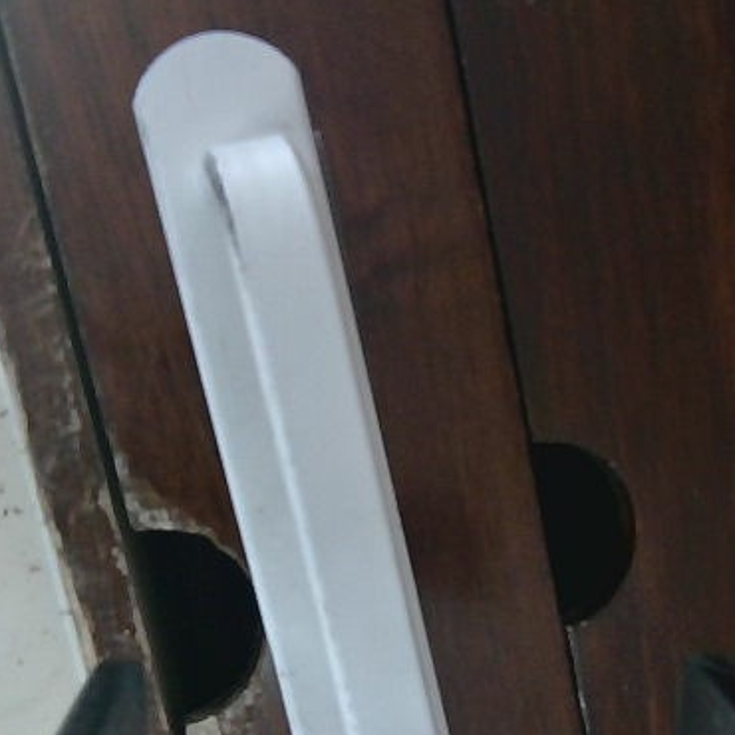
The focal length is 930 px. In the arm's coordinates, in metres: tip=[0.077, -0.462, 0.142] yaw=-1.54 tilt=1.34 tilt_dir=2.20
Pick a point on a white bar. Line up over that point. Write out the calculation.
White bar: at (221, 114)
Spot straight below the gripper: (415, 661)
Error right in the picture: about -0.075 m
Error up in the picture: about 0.066 m
Picture right, in the arm's axes = (cos(yaw), sin(yaw)) = (cos(-1.54), sin(-1.54)) = (0.031, -1.000)
Picture up, in the arm's axes = (-sin(yaw), cos(yaw)) = (1.000, 0.031)
Move = error right * picture right + error up * picture up = -0.075 * (0.031, -1.000) + 0.066 * (1.000, 0.031) = (0.064, 0.077) m
New position = tip + move = (0.077, -0.462) + (0.064, 0.077) = (0.141, -0.385) m
Length of the move = sqrt(0.064^2 + 0.077^2) = 0.100 m
Lined up already (within 0.02 m)? 0.100 >= 0.02, so no
